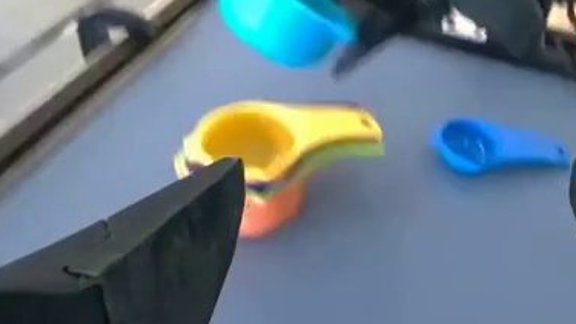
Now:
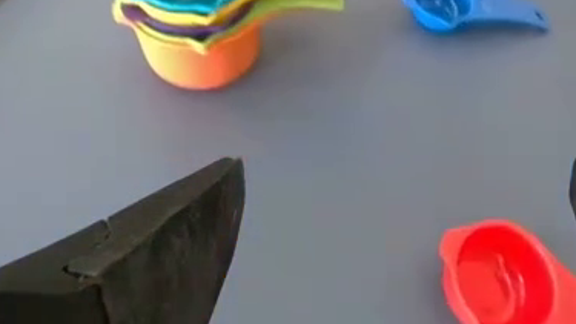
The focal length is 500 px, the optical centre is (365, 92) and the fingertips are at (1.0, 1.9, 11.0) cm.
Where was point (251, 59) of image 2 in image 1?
[297, 207]
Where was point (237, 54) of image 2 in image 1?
[286, 203]
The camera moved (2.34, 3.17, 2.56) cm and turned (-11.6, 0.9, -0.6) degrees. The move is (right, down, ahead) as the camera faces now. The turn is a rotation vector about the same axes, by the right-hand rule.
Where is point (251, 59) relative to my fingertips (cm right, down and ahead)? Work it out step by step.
In image 1: (297, 207)
Lens distortion: small
With the camera's turn undone = (297, 207) rotated by (11.6, -0.9, 0.6) degrees = (290, 103)
Parallax in y = 103 - 59 = 44 px
Pixels from centre = 103 - 92 = 11 px
Depth = (focal length * move down - pixels from centre * move ahead) / parallax = (500 * 3.17 - 11 * 2.56) / 44 = (1585 - 28.16) / 44 = 1556.84 / 44 = 35.4 cm
Right of the camera = (x - centre x) * depth / focal length = (251 - 365) * 35.4 / 500 = -8.1 cm
Down from the camera = (y - centre y) * depth / focal length = (59 - 92) * 35.4 / 500 = -2.3 cm
From the fingertips = (right, down, depth) - fingertips = (-8.1, -2.3, 35.4) - (1.0, 1.9, 11.0) = (-9.1, -4.2, 24.4) cm
If I closed now, would that point be between the fingertips? no
